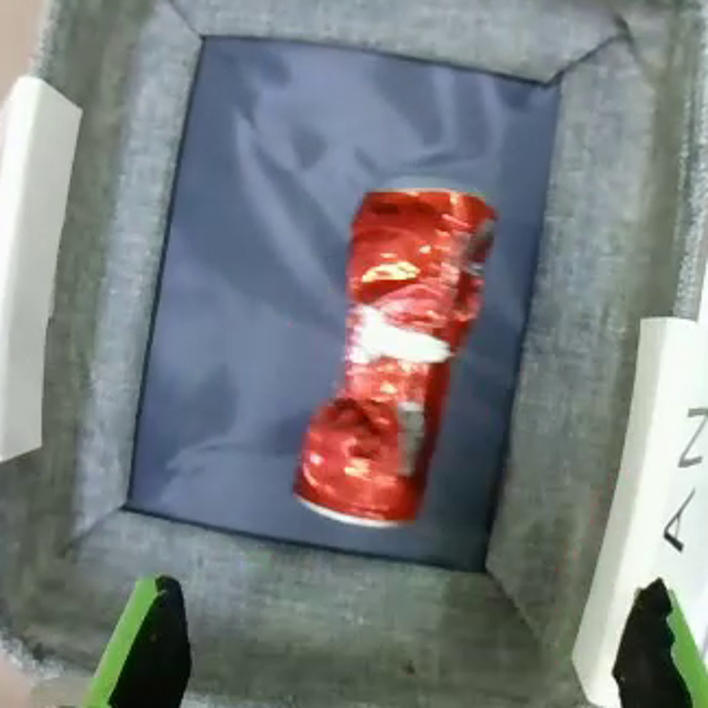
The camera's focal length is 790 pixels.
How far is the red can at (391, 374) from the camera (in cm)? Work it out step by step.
Actual size ~ 13.3 cm
Opposite edges: (358, 522), (434, 185)
Size in the image = sqrt((434 - 358)**2 + (522 - 185)**2) = 345 px
Depth = focal length * actual size / size in the image = 790 * 13.3 / 345 = 30.5 cm
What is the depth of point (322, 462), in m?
0.303
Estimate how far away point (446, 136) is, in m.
0.315
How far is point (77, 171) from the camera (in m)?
0.274
